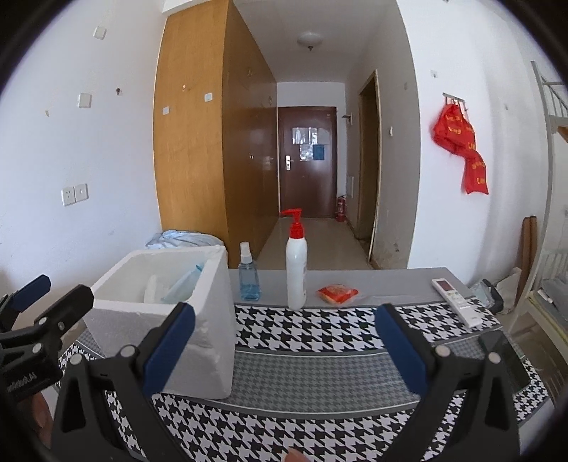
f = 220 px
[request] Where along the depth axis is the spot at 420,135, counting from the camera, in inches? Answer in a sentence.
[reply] The depth of the spot at 420,135 is 40.2 inches.
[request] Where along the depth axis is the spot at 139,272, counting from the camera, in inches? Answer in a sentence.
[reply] The depth of the spot at 139,272 is 11.7 inches.
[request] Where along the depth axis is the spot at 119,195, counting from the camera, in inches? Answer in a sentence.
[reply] The depth of the spot at 119,195 is 41.6 inches.
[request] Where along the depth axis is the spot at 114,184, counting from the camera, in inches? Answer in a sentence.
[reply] The depth of the spot at 114,184 is 39.3 inches.
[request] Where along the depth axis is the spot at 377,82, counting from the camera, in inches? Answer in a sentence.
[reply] The depth of the spot at 377,82 is 60.3 inches.
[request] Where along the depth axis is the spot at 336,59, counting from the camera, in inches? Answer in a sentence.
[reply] The depth of the spot at 336,59 is 84.3 inches.
